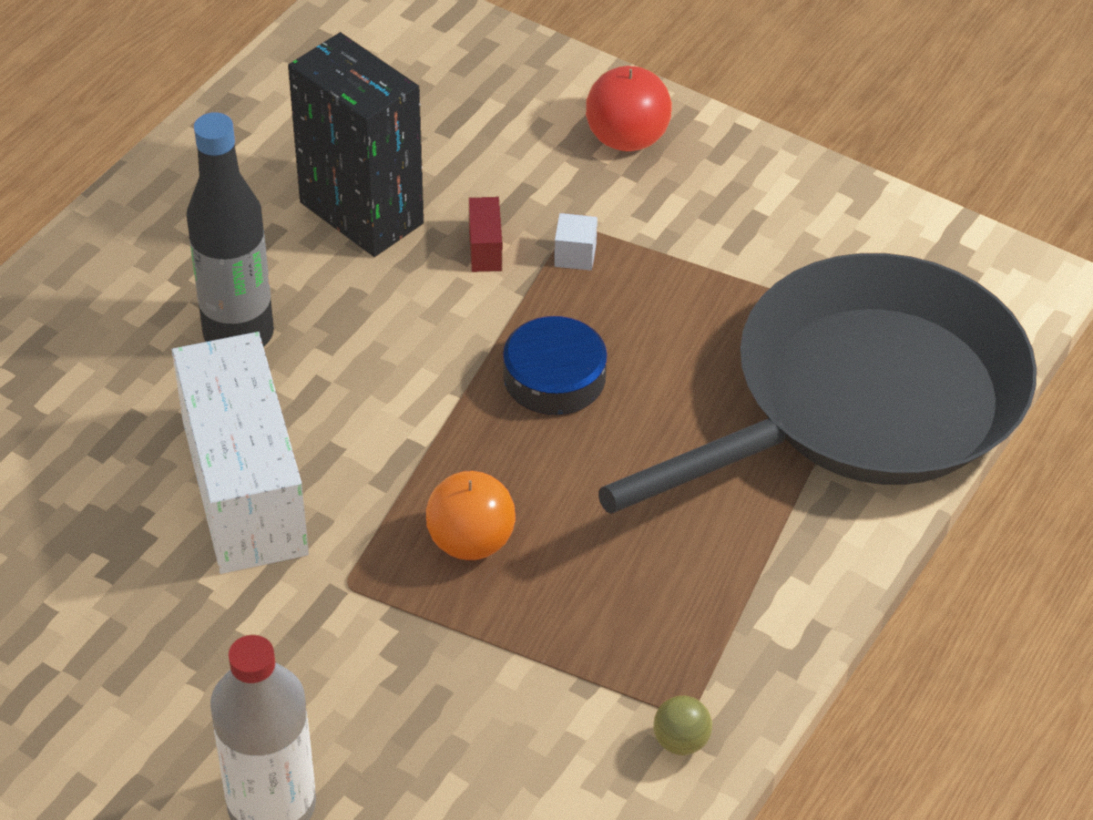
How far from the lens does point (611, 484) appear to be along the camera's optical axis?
5.896 feet

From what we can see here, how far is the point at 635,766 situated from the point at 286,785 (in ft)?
0.851

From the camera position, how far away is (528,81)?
2207mm

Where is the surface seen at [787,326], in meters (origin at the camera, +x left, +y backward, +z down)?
(-0.202, -1.988, -0.070)

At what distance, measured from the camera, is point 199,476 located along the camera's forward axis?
1.849m

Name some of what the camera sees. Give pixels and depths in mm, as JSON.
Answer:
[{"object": "can", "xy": [555, 364], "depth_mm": 1926}, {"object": "box", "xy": [357, 143], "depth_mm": 1964}]

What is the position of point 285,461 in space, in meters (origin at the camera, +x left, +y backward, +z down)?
(0.197, -1.788, 0.039)

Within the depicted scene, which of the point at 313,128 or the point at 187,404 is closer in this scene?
the point at 187,404

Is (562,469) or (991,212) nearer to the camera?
(562,469)

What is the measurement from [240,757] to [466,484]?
311mm

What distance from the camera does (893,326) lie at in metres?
2.002

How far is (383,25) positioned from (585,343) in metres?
0.479

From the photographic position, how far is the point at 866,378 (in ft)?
6.442

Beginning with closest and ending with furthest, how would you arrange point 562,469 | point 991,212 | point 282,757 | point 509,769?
point 282,757 → point 509,769 → point 562,469 → point 991,212

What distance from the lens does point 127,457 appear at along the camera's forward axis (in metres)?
1.903

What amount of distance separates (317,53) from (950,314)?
575 millimetres

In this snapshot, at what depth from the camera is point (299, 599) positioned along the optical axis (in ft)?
5.952

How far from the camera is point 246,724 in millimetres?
1576
